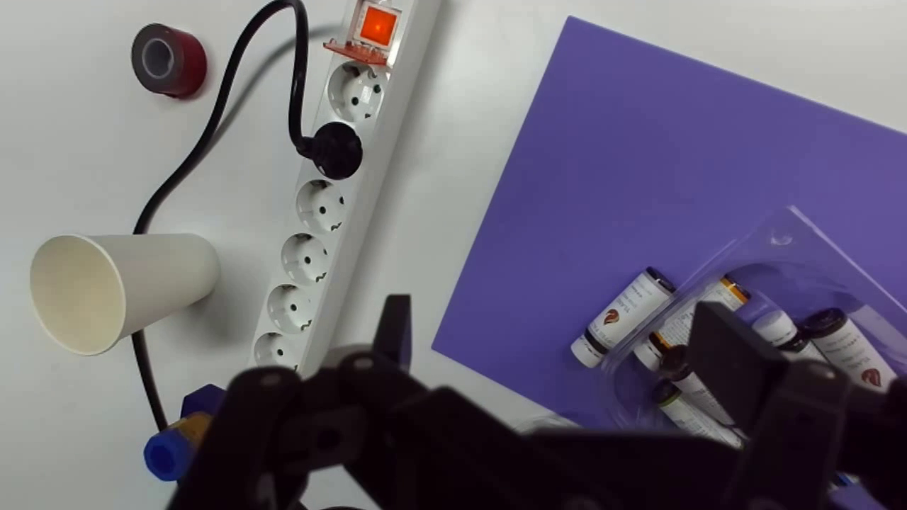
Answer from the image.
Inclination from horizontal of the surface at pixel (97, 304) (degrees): 5
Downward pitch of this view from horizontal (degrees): 71
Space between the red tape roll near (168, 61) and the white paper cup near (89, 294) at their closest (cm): 10.4
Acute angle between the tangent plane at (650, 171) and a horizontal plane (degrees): 1
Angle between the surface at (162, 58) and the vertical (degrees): 86
